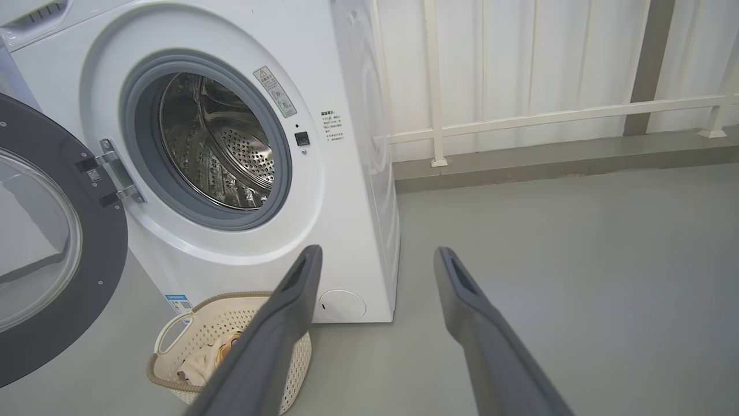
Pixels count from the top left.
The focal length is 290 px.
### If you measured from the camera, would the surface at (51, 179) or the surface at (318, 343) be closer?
surface at (51, 179)

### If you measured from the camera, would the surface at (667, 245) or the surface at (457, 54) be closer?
surface at (667, 245)

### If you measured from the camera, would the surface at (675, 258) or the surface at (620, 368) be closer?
surface at (620, 368)

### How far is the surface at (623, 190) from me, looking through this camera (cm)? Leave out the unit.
100.7

